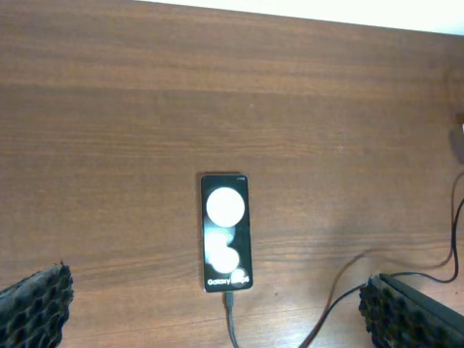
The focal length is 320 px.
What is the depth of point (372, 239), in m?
0.518
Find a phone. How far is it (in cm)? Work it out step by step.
Pixel: (226, 235)
Edge pixels: (222, 174), (228, 290)
Size in the image = √((228 - 222)² + (290 - 174)²) = 116 px
Actual size ≈ 16.4 cm
Distance from the camera = focal length · actual size / size in the image = 320 · 16.4 / 116 = 45.2 cm
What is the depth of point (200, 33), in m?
0.512
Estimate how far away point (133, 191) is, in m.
0.442
